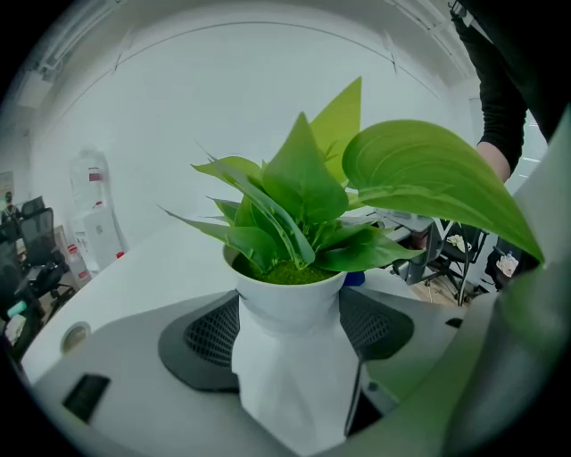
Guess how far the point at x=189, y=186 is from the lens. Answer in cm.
That's 71.0 centimetres.
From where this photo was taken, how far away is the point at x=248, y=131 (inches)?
It's about 26.2 inches away.
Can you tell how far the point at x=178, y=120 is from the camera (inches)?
Roughly 21.8 inches.
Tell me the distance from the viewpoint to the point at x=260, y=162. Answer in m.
About 0.738 metres from the camera.
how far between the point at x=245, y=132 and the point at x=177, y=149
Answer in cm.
Roughly 43.4 centimetres.
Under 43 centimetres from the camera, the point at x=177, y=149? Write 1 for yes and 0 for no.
0
